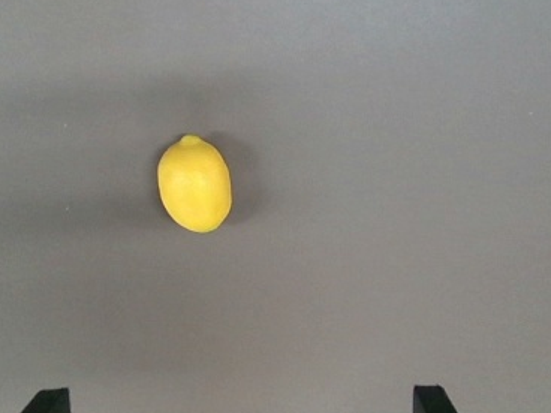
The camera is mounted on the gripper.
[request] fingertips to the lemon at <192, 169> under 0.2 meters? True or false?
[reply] False
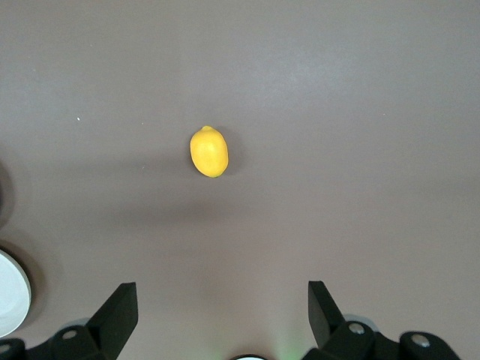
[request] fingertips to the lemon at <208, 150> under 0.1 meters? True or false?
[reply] False
